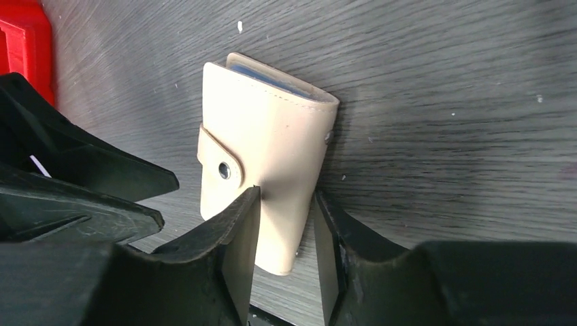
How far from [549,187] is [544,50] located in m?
0.041

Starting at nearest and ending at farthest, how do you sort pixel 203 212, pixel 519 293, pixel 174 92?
pixel 519 293 → pixel 203 212 → pixel 174 92

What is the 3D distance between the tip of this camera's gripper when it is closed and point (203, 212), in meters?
0.073

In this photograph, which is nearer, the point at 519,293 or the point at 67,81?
the point at 519,293

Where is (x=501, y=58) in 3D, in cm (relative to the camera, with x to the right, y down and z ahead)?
(6.5, -3.3, 9.0)

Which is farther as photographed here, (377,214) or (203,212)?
(203,212)

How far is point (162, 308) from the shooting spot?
0.156 feet

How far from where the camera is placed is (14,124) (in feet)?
0.569

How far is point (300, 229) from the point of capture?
15.4 centimetres

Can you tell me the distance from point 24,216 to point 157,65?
0.130m

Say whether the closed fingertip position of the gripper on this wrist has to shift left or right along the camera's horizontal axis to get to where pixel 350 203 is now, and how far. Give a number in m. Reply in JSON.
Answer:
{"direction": "right", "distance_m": 0.032}

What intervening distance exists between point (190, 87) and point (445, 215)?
0.567 feet

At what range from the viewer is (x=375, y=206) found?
13.3 centimetres

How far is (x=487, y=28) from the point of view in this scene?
9.0 centimetres

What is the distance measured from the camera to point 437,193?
11.3 centimetres

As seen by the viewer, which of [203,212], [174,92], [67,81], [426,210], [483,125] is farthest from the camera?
[67,81]

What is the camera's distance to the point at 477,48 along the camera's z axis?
0.093 metres

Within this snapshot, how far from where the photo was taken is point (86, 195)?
15.4cm

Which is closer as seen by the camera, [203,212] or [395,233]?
[395,233]

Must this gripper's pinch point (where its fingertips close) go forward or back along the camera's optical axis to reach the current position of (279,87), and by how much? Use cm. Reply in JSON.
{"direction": "back", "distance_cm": 1.8}

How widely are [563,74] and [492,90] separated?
0.054 feet

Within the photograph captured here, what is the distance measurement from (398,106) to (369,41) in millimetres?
28

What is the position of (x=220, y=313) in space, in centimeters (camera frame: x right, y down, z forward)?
(-1.7, 3.7, 7.3)

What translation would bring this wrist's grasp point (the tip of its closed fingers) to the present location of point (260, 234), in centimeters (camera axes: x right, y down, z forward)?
(-1.3, 2.2, 1.2)

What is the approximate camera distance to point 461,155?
0.342 ft

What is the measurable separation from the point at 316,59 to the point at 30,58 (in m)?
0.402

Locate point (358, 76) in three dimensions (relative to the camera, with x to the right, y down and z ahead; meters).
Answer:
(0.028, -0.036, 0.121)
